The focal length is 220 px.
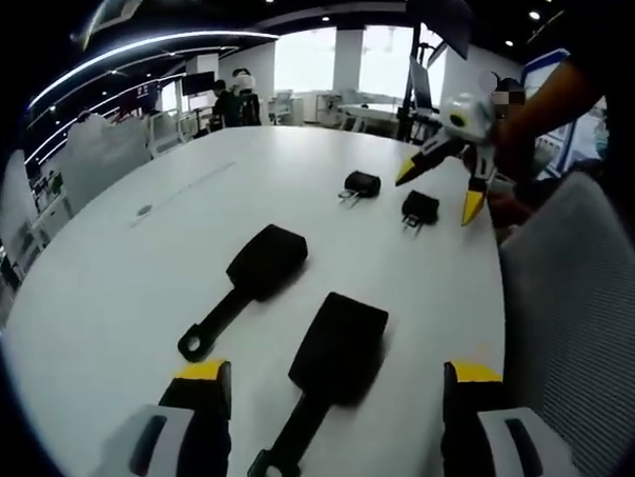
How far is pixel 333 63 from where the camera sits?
3754 mm

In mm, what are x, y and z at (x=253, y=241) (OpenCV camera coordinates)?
(-62, 3, 209)

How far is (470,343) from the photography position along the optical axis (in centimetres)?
14.8

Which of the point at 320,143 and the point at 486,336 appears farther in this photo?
the point at 320,143

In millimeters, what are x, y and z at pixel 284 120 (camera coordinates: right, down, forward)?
(-731, -2492, 4206)

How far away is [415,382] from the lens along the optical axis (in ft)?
0.425

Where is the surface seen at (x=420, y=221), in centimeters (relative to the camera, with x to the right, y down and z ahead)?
(14.2, -2.5, 28.7)

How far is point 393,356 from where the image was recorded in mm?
148

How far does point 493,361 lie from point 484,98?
310 mm

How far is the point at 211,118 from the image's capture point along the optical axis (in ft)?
8.782

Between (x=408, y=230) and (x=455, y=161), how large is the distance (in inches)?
17.98

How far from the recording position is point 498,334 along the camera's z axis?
0.487 feet

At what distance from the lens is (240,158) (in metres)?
0.496

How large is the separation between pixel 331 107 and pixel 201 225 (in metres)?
4.714

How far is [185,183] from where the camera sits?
1.308 ft

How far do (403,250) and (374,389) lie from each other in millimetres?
159

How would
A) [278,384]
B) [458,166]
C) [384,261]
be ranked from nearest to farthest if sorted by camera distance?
[278,384], [384,261], [458,166]

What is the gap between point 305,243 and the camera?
22.0 centimetres

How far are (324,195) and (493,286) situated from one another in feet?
0.881

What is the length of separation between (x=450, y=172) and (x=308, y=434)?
57.3 cm

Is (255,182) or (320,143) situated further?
(320,143)

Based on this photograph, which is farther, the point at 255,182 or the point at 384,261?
the point at 255,182

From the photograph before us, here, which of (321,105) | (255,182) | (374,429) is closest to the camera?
(374,429)
